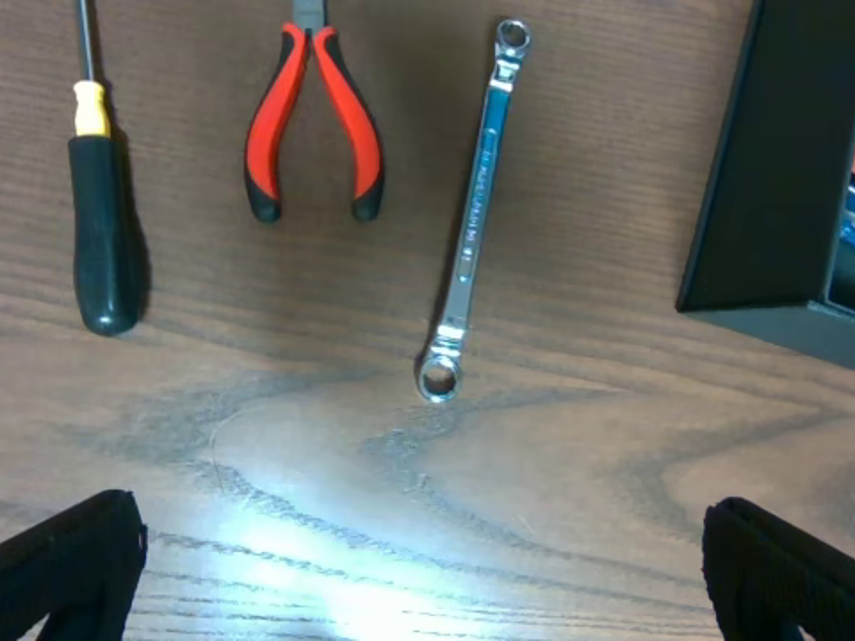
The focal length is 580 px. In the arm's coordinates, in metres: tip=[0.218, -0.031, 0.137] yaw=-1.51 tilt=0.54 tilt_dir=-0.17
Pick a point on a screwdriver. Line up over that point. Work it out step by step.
Screwdriver: at (95, 198)
Going straight down, the gripper lands at: (374, 426)
Gap right in the picture ≈ -0.107 m
Gap up in the picture ≈ 0.088 m
Picture right, in the arm's axes = (cos(yaw), sin(yaw)) = (cos(-1.51), sin(-1.51)) = (0.061, -0.998)
Picture up, in the arm's axes = (-sin(yaw), cos(yaw)) = (0.998, 0.061)
Move = gap right × picture right + gap up × picture up = -0.107 × (0.061, -0.998) + 0.088 × (0.998, 0.061) = (0.081, 0.112) m
Goal = tip + move = (0.218, -0.031) + (0.081, 0.112) = (0.299, 0.081) m
Distance to move = √(0.081² + 0.112²) = 0.138 m
Already lined up (within 0.02 m)? 0.138 ≥ 0.02, so no
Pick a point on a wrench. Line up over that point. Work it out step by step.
Wrench: at (471, 205)
Going straight down, the gripper lands at: (374, 426)
Gap right in the picture ≈ 0.039 m
Gap up in the picture ≈ 0.094 m
Picture right, in the arm's axes = (cos(yaw), sin(yaw)) = (cos(-1.51), sin(-1.51)) = (0.061, -0.998)
Picture up, in the arm's axes = (-sin(yaw), cos(yaw)) = (0.998, 0.061)
Move = gap right × picture right + gap up × picture up = 0.039 × (0.061, -0.998) + 0.094 × (0.998, 0.061) = (0.096, -0.033) m
Goal = tip + move = (0.218, -0.031) + (0.096, -0.033) = (0.314, -0.064) m
Distance to move = √(0.096² + (-0.033)²) = 0.102 m
Already lined up (within 0.02 m)? 0.102 ≥ 0.02, so no
